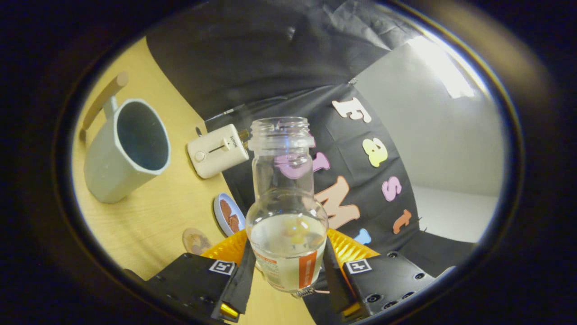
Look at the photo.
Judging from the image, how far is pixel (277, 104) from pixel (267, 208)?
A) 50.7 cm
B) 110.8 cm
B
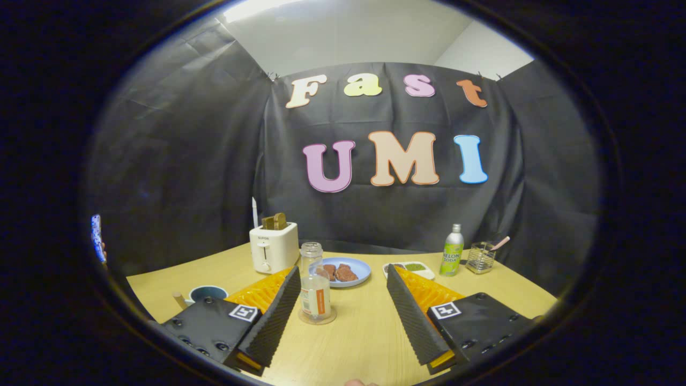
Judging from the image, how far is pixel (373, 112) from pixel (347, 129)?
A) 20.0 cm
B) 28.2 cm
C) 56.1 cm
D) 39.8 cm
A
